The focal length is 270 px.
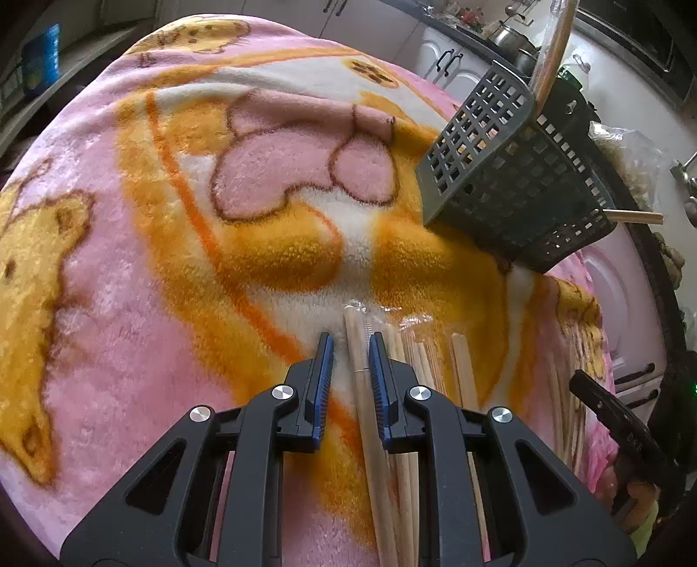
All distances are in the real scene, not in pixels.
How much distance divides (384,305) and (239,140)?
13.9 cm

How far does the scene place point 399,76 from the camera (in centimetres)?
35.9

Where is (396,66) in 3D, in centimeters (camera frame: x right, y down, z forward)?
(9.2, -40.8, 39.3)

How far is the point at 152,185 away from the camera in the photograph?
0.112 metres

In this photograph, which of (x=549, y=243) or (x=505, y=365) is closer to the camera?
(x=505, y=365)

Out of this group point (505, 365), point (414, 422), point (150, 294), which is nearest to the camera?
point (414, 422)

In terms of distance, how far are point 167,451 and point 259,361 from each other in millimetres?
58

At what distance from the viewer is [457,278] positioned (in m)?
0.171

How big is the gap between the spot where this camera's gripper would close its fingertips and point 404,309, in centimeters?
3.9

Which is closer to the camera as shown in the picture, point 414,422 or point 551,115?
point 414,422

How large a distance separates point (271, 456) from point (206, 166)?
0.149 metres

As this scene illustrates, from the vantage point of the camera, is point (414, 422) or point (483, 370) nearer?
point (414, 422)

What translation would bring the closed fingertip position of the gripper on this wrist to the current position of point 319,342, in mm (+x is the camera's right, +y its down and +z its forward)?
(-13, -6, -13)

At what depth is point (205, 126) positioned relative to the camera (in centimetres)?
14.4

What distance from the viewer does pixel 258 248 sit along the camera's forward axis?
123 millimetres

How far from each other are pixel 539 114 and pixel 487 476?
6.71 inches

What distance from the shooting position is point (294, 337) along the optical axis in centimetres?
11.4

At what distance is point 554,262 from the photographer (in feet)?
0.739

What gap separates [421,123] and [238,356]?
308 mm

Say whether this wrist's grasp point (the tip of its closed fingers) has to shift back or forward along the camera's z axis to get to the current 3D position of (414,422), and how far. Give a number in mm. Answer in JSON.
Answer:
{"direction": "back", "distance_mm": 59}

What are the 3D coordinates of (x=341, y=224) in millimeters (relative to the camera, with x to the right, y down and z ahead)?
(-4, -30, 149)

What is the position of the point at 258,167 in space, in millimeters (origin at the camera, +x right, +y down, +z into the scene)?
(-54, -67, 147)

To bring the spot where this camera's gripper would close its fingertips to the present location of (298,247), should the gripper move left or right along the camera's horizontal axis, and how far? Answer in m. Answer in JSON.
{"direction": "left", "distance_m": 0.024}

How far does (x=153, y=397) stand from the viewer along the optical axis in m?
0.077

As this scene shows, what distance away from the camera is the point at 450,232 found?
0.188 m

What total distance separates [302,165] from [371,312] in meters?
0.103

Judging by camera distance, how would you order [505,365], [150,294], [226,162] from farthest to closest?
[505,365]
[226,162]
[150,294]
